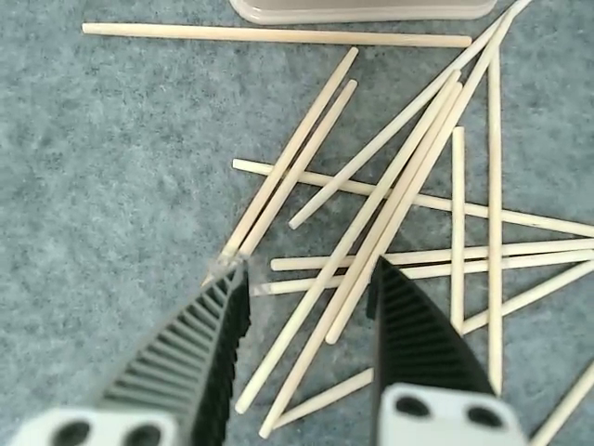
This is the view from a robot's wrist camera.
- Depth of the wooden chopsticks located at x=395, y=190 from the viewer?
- 8.0 inches
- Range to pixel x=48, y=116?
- 7.6 inches
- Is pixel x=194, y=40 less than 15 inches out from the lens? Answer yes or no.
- yes
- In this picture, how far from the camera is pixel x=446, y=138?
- 8.2 inches
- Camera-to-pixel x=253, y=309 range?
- 7.5 inches
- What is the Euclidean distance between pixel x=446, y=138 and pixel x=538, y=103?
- 2.1 inches
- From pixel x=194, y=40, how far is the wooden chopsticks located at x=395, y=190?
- 4.8 inches
